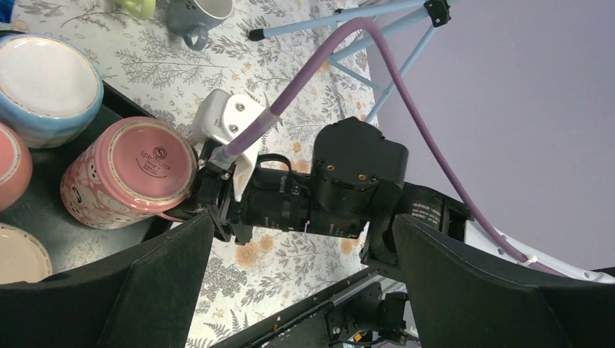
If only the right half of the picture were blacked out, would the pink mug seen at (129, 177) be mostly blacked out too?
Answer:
no
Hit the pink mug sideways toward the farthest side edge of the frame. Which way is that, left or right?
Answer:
right
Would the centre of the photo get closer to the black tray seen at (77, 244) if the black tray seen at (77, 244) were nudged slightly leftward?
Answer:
no
